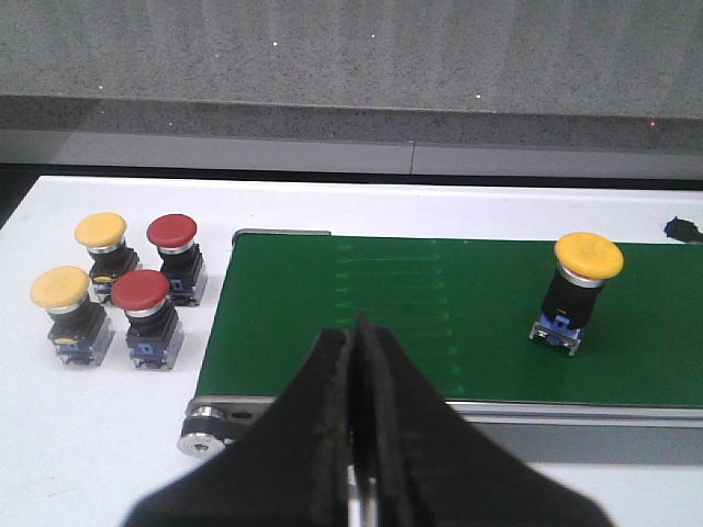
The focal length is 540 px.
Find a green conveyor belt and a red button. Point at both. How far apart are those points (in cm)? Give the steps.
Green conveyor belt: pixel (459, 301), depth ≈ 38.8 cm
Red button: pixel (140, 290), depth ≈ 38.2 cm
Difference across the image ≈ 22.7 cm
Depth difference = 38.8 - 38.2 = 0.6 cm
Straight-line distance = √(difference across the image² + depth difference²) = √(22.7² + 0.6²) = 22.7 cm
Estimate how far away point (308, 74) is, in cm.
59.4
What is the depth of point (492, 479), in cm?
6.4
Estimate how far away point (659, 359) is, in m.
0.35
